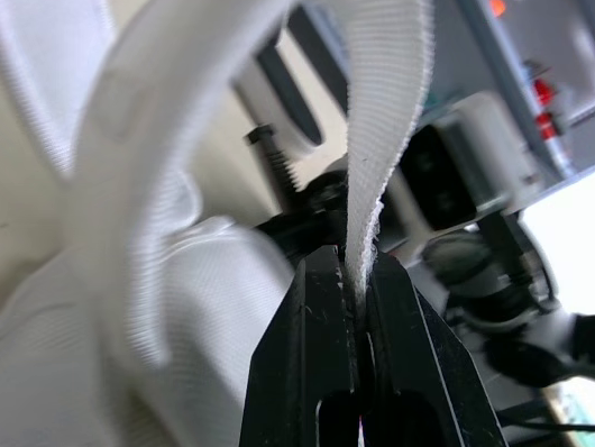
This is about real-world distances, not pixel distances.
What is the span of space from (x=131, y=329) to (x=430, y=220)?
13.1cm

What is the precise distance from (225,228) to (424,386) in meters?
0.097

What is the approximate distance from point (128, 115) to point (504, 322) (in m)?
0.313

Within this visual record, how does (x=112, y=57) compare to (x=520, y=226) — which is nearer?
(x=112, y=57)

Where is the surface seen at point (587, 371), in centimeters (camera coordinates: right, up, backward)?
(21.5, -10.9, -32.0)

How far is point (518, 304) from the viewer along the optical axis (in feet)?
0.988

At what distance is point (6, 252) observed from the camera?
133mm

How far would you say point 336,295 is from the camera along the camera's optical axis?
69mm

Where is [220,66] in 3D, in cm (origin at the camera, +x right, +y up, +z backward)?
(-1.1, 2.2, -6.3)

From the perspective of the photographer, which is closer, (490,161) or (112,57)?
(112,57)

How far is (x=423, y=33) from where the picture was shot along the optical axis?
63 millimetres

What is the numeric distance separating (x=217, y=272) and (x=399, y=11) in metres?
0.080

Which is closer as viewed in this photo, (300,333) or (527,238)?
(300,333)

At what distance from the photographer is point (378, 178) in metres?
0.070

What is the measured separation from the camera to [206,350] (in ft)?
0.305

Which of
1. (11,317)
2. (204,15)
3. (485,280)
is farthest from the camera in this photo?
(485,280)

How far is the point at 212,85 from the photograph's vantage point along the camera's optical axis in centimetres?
6.3

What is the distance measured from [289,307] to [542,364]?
0.327 m

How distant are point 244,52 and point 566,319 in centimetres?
35.0

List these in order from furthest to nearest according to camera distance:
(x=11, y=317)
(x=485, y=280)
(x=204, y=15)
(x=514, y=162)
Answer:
(x=485, y=280), (x=514, y=162), (x=11, y=317), (x=204, y=15)

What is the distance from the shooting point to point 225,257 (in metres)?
0.129

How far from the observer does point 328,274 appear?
7.4 cm

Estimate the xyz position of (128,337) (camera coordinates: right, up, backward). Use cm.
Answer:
(-2.8, -1.9, -7.3)
